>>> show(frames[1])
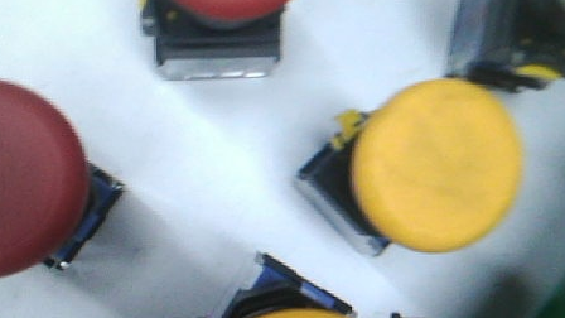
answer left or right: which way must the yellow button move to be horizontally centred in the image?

Left.

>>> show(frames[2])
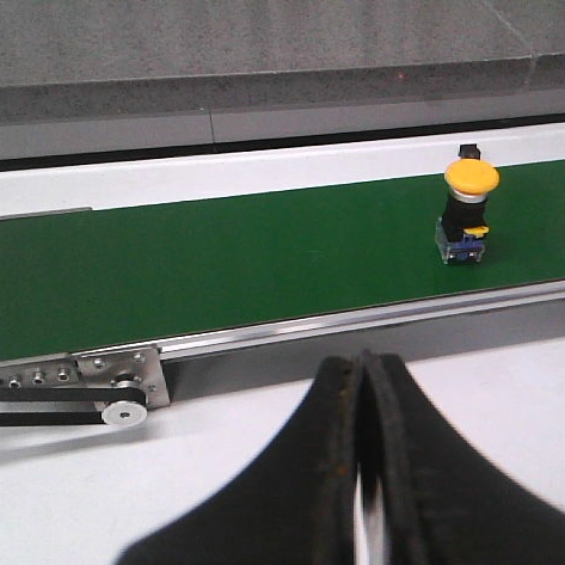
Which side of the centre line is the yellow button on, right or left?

Right.

